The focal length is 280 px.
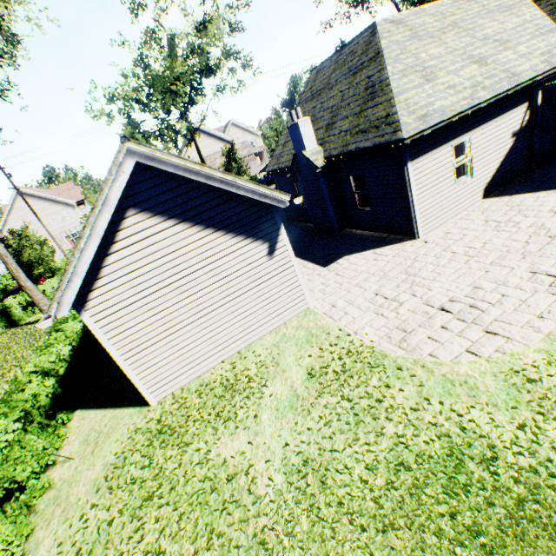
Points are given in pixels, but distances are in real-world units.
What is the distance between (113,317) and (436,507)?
6.76 meters

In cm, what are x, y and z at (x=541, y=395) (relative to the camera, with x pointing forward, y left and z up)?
(422, -400, -179)

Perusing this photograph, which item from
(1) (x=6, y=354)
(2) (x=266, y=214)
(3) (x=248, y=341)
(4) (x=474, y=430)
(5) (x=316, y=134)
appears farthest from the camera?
(1) (x=6, y=354)

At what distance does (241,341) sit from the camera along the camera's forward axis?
26.1ft

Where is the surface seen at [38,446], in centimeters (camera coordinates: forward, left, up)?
(630, 542, -381)

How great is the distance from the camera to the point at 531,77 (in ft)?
33.1

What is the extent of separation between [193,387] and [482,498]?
20.2 feet

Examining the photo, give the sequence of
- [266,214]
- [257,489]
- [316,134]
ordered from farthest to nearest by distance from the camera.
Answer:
[316,134] → [266,214] → [257,489]

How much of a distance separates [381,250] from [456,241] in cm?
232

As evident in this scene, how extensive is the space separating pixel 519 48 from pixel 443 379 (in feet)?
47.5

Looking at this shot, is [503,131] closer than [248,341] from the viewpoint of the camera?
No

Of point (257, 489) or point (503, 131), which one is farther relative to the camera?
point (503, 131)

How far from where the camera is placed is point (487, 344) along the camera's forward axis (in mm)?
5305

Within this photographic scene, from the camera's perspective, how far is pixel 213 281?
7.18 metres

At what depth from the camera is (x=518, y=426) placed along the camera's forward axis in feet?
12.9

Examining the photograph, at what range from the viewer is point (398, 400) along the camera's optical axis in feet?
16.4

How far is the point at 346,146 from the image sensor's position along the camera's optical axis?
10867 mm

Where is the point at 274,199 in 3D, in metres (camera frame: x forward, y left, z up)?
(6.80, 0.07, 1.92)

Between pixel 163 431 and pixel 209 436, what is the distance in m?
1.26

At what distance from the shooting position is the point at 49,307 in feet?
17.4

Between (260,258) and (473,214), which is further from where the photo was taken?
(473,214)

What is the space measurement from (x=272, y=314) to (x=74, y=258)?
4919 mm

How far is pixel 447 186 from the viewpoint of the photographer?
998cm
